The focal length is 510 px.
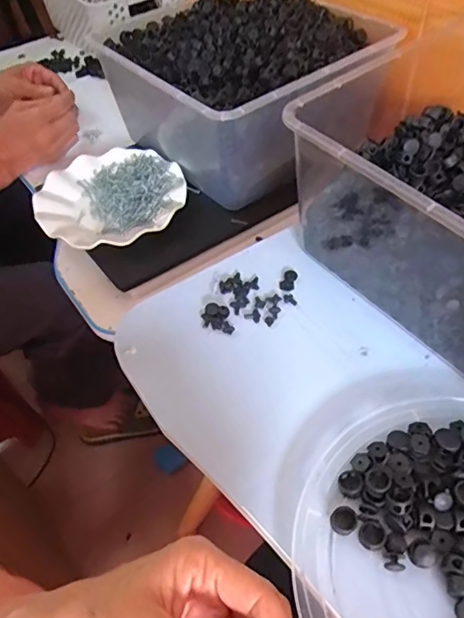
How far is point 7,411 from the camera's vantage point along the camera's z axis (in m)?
1.062

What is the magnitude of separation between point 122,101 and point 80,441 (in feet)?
2.380

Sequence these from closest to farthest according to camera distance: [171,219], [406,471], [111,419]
[406,471], [171,219], [111,419]

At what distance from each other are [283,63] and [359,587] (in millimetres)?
531

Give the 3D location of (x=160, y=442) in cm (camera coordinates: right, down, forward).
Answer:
(-15.8, 29.7, 112.7)

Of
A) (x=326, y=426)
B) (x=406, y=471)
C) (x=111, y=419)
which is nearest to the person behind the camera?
(x=406, y=471)

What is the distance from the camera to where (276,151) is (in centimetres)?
61.0

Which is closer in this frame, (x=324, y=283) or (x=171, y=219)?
(x=324, y=283)

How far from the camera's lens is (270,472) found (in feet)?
1.232

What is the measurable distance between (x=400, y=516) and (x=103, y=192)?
0.507 meters

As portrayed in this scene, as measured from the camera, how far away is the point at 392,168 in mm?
493

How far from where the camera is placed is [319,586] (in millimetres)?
321

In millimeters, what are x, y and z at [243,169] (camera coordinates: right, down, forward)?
(13, -158, 580)

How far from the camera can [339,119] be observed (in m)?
0.638

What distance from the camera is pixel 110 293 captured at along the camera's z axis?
1.878 ft

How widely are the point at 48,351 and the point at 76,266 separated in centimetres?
29.4

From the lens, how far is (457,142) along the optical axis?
0.524 m

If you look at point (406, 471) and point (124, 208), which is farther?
point (124, 208)

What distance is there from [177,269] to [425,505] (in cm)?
35.5

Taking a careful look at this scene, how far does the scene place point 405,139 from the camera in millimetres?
502

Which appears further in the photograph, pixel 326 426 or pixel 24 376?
pixel 24 376

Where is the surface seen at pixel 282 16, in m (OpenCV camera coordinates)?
(0.062, -0.363, 0.641)

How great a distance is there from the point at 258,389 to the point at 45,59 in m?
0.904
